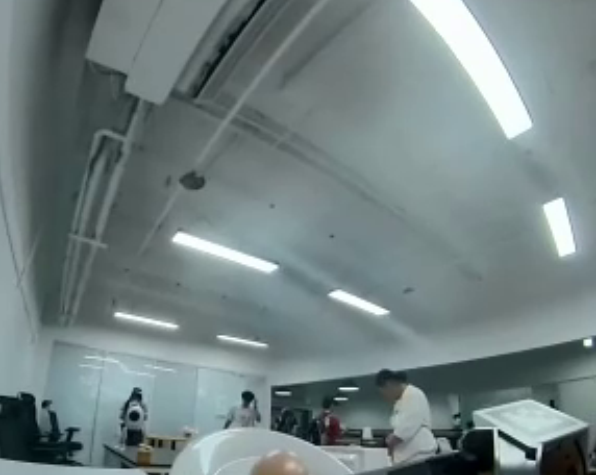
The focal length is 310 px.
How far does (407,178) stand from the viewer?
3244 millimetres

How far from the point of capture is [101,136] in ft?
5.748

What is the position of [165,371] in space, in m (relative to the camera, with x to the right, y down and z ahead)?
(-2.332, 2.347, 4.897)

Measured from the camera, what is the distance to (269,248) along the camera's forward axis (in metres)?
4.583

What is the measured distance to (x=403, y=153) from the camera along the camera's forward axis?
2977mm

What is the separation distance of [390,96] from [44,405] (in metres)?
6.008

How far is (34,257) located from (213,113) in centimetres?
228.7

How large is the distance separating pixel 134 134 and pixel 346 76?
153.1 cm

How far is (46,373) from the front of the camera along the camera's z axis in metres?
3.805

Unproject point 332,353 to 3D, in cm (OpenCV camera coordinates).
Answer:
(73.4, 220.8, 593.9)

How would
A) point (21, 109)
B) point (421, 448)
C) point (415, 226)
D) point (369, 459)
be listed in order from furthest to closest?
point (415, 226) > point (421, 448) > point (369, 459) > point (21, 109)

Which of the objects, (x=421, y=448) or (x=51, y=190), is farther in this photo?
(x=51, y=190)

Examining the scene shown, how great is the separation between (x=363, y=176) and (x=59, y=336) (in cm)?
524.5

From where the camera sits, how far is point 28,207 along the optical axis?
1851 mm

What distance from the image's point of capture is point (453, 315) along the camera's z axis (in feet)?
18.356

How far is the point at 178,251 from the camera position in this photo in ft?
15.062

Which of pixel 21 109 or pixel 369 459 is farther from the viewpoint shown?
pixel 369 459

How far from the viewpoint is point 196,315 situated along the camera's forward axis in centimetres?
562.3

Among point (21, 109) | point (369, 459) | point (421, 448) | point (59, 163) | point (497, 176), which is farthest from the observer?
point (497, 176)

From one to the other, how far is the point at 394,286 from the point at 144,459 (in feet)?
15.193

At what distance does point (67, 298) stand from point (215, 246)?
2553 mm

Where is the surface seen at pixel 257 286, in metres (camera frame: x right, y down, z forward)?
(-0.710, 0.857, 5.584)

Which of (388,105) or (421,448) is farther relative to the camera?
(388,105)
